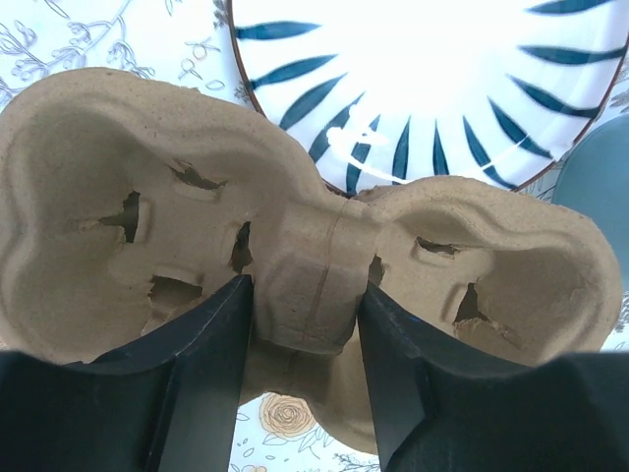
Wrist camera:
how far between the spot at pixel [463, 146] and the spot at pixel [601, 93]
a) 14.3 cm b) 3.9 cm c) 7.5 cm
-> c
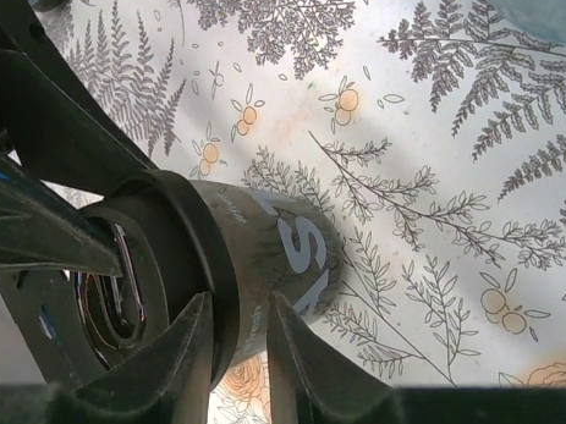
how far between the spot at pixel [87, 97] and the spot at pixel [34, 75]
-> 2.0 cm.
